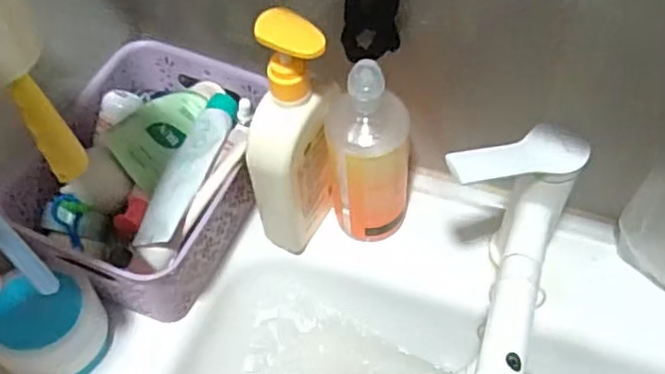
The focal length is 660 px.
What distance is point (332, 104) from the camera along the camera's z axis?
54.4 centimetres

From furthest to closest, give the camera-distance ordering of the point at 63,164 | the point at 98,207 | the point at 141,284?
the point at 98,207 → the point at 141,284 → the point at 63,164

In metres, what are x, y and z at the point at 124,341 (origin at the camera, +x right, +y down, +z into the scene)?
(-0.181, 0.136, 0.575)

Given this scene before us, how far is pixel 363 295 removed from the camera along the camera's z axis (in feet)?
2.151

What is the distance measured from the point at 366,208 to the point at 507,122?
152mm

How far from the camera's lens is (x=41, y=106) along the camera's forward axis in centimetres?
39.1

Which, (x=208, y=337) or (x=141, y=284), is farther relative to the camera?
(x=208, y=337)

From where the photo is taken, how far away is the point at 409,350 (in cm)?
64.0

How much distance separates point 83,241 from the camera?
0.574m

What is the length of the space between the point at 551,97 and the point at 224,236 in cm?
31.6

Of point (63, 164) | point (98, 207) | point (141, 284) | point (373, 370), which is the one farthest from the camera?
point (373, 370)

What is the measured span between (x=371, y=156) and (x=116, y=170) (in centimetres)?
21.9

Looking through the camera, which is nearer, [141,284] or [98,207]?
[141,284]

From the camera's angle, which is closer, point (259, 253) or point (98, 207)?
point (98, 207)

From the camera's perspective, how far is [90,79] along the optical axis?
0.609 meters

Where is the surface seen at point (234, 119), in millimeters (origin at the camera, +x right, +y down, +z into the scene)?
(-89, -61, 617)

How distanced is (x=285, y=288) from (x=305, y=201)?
114mm

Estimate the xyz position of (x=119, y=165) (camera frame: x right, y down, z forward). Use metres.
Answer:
(-0.182, -0.017, 0.576)

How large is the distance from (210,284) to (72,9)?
26.6 centimetres

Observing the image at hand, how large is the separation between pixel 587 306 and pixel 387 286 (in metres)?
0.189

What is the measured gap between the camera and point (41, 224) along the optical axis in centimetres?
57.7

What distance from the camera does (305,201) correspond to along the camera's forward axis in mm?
586

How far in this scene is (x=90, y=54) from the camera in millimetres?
606
